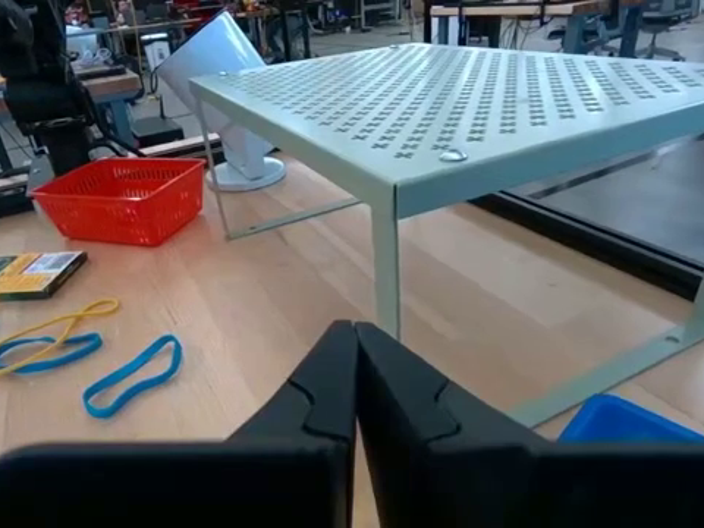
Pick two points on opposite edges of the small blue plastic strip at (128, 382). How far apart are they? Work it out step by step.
Real size ≈ 6.6 cm
Edge pixels: (88, 411), (181, 347)
Apparent size = √((181 − 88)² + (411 − 347)²) = 113 px
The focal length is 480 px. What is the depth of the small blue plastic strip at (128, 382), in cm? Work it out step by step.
Depth = focal length × real size / apparent size = 480 × 6.6 / 113 = 28.0 cm
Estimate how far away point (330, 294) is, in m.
0.367
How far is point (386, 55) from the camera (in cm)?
41.5
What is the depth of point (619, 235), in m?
0.375
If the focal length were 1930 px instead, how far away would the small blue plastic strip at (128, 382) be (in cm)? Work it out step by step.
Depth = focal length × real size / apparent size = 1930 × 6.6 / 113 = 112.7 cm
